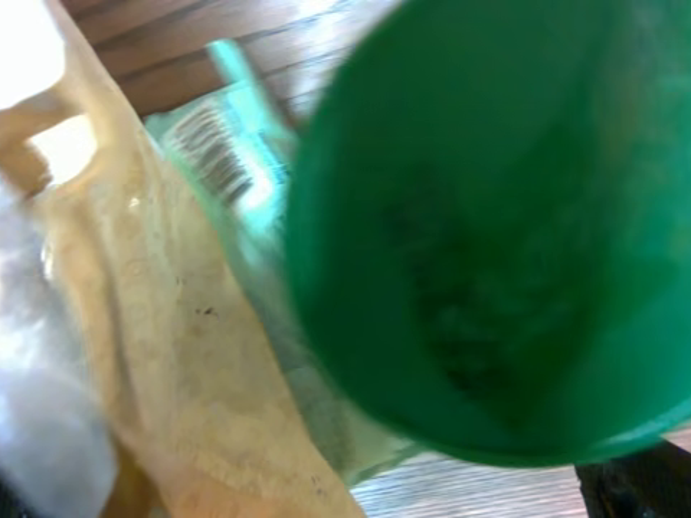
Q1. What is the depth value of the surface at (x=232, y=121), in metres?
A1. It's 0.119 m away.

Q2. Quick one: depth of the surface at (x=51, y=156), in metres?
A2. About 0.117 m from the camera.

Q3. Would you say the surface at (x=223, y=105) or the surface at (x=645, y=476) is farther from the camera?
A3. The surface at (x=223, y=105) sits farther back.

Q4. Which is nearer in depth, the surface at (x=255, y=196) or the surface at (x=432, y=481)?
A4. The nearer one is the surface at (x=255, y=196).

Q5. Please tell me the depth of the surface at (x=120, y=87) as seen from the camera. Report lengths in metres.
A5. The depth is 0.129 m.

